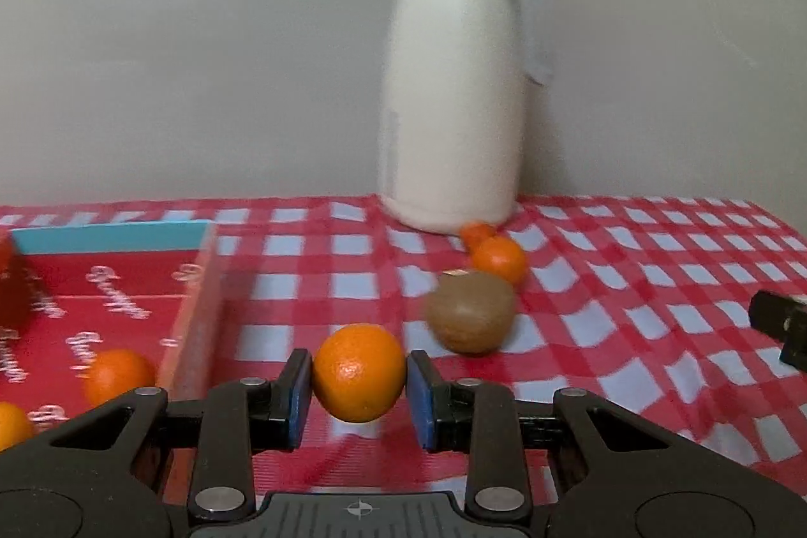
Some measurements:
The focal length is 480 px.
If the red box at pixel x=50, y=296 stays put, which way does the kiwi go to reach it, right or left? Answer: left
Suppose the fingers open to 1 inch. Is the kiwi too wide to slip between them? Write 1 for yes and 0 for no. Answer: 1
